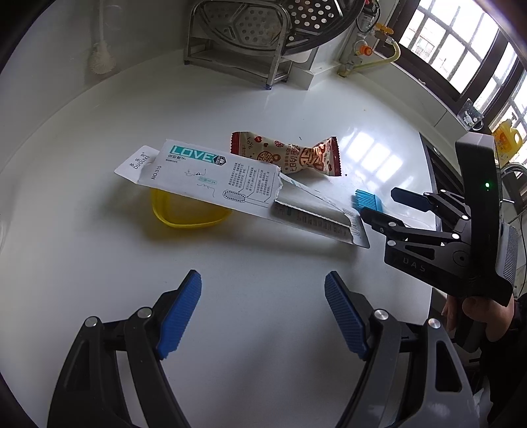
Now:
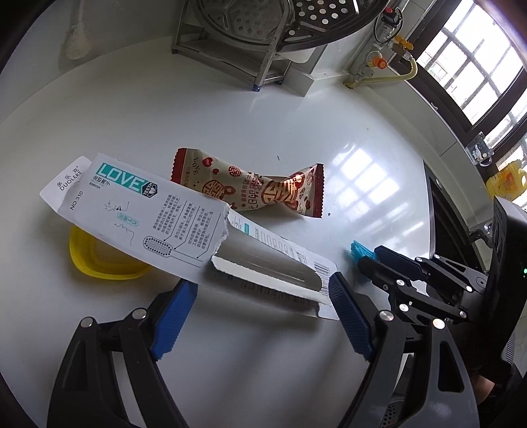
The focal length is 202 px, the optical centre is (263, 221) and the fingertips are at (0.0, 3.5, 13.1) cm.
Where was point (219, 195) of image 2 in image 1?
[269, 162]
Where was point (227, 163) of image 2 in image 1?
[272, 139]
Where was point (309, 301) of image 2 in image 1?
[345, 230]
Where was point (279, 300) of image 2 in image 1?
[324, 230]
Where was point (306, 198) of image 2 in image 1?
[328, 162]
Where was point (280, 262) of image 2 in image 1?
[320, 202]
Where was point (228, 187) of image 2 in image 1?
[275, 155]
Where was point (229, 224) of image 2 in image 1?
[282, 178]
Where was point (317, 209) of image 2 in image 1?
[336, 170]
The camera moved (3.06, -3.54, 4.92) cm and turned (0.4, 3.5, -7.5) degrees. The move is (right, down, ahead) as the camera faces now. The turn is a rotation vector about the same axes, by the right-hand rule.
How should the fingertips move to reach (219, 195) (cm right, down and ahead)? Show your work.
Same point in image 1: (269, 162)
Lens distortion: small
Without the rotation = (269, 162) rotated by (-0.4, -3.5, 7.5) degrees = (264, 164)
Shift in x = 264 - 219 = 45 px
Pixels from centre = 264 - 263 = 1 px
Depth = (focal length × move right - pixels from centre × move ahead) / shift = (202 × 3.06 - 1 × 4.92) / 45 = (618.12 - 4.92) / 45 = 613.2 / 45 = 13.6 cm
Right of the camera = (x - centre x) × depth / focal length = (219 - 263) × 13.6 / 202 = -3.0 cm
Down from the camera = (y - centre y) × depth / focal length = (195 - 221) × 13.6 / 202 = -1.8 cm
From the fingertips = (right, down, depth) - fingertips = (-3.0, -1.8, 13.6) - (0.0, 3.5, 13.1) = (-3.0, -5.3, 0.5) cm
Between the fingers? no
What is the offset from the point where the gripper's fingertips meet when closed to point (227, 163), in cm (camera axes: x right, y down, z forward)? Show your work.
Same point in image 1: (272, 139)
Lens distortion: too large to triangulate
Depth ≈ 13.3 cm
Right of the camera ≈ -2.5 cm
Down from the camera ≈ -3.9 cm
From the fingertips = (right, down, depth) - fingertips = (-2.5, -3.9, 13.3) - (0.0, 3.5, 13.1) = (-2.5, -7.4, 0.2) cm
Between the fingers? no
